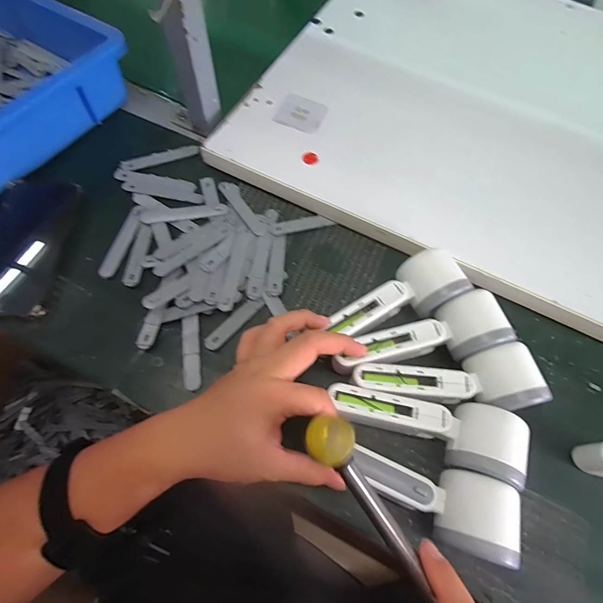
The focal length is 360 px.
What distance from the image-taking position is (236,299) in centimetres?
36.9

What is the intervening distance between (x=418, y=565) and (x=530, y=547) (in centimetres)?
15.3

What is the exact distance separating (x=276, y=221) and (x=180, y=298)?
0.139 meters

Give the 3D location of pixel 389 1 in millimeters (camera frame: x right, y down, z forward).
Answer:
(142, -482, 580)

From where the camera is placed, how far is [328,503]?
12.17 inches

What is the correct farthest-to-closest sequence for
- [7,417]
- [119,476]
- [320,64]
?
[7,417], [320,64], [119,476]

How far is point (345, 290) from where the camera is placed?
1.285 feet

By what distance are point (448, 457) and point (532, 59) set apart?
639 mm

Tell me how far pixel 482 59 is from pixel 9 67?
71.0cm

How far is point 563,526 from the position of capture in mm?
312

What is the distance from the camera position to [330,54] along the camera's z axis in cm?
51.2

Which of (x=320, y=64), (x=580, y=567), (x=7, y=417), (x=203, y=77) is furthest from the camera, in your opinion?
(x=7, y=417)

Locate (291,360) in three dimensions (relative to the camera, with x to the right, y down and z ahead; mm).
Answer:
(-8, 47, 287)

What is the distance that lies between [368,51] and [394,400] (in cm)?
51.8

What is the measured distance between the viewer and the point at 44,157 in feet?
1.444

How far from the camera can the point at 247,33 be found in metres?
1.847

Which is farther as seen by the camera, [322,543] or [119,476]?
[322,543]

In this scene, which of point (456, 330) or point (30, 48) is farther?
point (30, 48)

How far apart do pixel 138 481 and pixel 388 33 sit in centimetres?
67.2

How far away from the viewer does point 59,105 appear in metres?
0.408

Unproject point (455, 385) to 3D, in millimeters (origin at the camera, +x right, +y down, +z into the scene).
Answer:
(133, 73, 314)

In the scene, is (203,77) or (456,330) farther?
(203,77)

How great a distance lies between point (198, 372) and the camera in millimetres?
345
